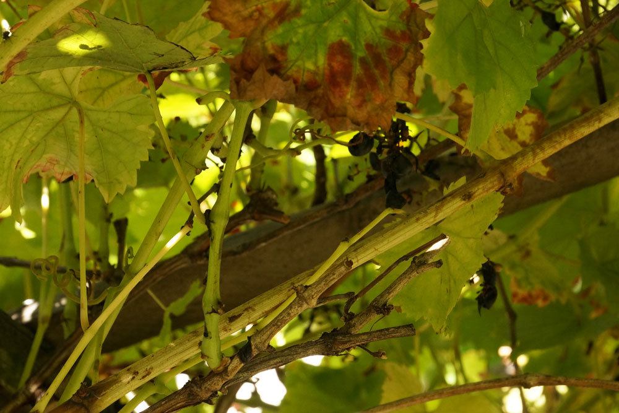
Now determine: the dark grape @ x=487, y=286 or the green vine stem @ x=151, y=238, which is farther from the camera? The dark grape.
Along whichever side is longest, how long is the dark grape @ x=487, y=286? 3.8 cm.
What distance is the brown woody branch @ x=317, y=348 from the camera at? 57.1 cm.
